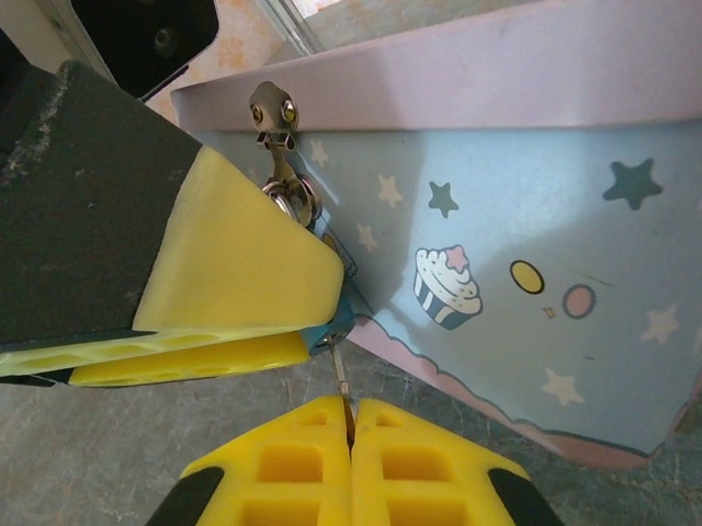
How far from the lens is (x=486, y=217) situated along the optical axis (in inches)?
2.81

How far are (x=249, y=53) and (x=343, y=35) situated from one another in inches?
10.46

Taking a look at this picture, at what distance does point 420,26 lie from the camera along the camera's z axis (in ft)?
1.341

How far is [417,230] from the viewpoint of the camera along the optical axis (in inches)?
3.33

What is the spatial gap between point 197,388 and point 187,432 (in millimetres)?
27

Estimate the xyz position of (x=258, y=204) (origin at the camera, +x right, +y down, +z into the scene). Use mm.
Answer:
(-19, -11, 83)

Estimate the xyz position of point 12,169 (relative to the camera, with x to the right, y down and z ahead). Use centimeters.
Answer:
(-5.9, -1.5, 7.2)

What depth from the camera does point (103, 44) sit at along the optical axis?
0.394ft

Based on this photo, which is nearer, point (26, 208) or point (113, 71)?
point (26, 208)

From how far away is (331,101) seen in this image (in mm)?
88

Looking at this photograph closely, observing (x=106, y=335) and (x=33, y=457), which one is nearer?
(x=106, y=335)

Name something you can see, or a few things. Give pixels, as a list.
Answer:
- key [339,372]

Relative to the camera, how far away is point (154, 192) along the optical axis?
76mm

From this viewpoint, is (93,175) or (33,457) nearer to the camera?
(93,175)

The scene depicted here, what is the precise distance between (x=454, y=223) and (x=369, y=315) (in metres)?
0.042

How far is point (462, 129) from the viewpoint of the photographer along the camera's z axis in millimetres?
68

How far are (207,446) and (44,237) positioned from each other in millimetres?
193

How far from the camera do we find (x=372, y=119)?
0.265 feet
